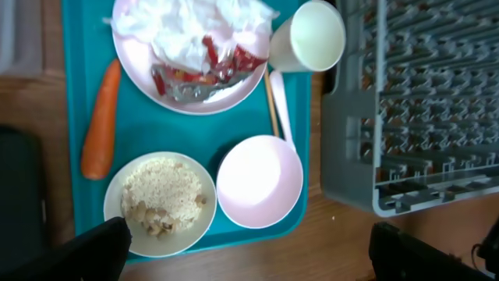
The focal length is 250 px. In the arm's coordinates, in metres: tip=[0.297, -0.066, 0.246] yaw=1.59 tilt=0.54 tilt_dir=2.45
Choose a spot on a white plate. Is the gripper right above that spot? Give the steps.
White plate: pixel (133, 65)
Going straight down, the gripper lands at: (181, 158)
Gap right in the picture: about -0.051 m
Gap up in the picture: about 0.107 m
Picture right, in the arm's axes = (cos(yaw), sin(yaw)) = (cos(1.59), sin(1.59)) = (-0.019, 1.000)
Picture up, in the arm's axes = (-sin(yaw), cos(yaw)) = (-1.000, -0.019)
Move = gap right * picture right + gap up * picture up = -0.051 * (-0.019, 1.000) + 0.107 * (-1.000, -0.019) = (-0.106, -0.053) m
New position = tip + move = (0.297, -0.066) + (-0.106, -0.053) = (0.191, -0.119) m
Distance to move = sqrt((-0.106)^2 + (-0.053)^2) = 0.119 m
Lined up (within 0.02 m)? 0.119 >= 0.02, so no
